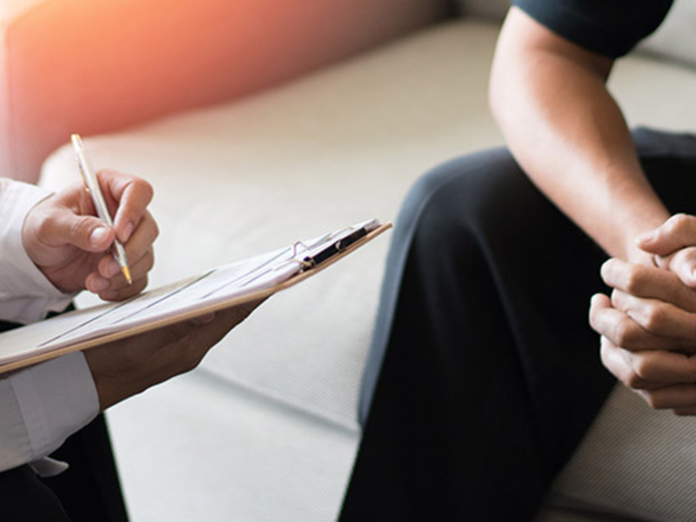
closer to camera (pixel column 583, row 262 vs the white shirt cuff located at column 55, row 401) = white shirt cuff located at column 55, row 401
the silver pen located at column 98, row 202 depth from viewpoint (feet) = 4.1
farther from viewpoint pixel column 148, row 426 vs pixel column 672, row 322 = pixel column 148, row 426
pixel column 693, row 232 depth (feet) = 4.2
